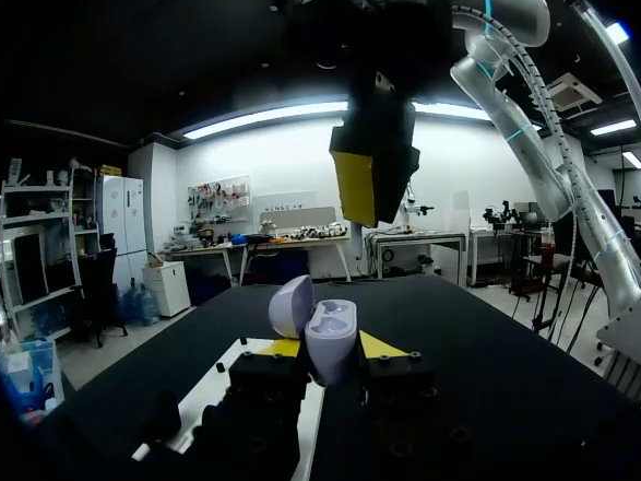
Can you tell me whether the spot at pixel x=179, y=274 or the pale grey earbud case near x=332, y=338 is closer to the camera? pale grey earbud case near x=332, y=338
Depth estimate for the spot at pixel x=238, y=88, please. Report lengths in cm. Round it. 264
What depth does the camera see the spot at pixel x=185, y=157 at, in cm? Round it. 334
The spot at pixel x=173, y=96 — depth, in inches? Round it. 104
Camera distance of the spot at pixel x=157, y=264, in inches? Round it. 87
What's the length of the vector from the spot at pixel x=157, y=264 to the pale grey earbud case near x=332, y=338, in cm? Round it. 287
